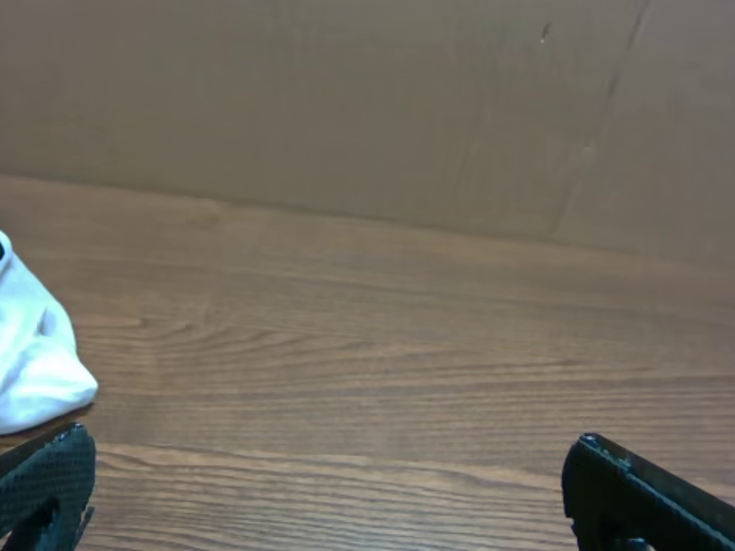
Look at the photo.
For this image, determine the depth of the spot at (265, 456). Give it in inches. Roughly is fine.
12 inches

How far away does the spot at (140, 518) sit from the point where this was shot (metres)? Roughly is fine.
0.24 metres

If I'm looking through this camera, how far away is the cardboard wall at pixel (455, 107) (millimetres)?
576 millimetres

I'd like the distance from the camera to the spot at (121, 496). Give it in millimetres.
251 millimetres

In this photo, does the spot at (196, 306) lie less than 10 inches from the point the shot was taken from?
No

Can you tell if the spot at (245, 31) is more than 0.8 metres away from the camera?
No

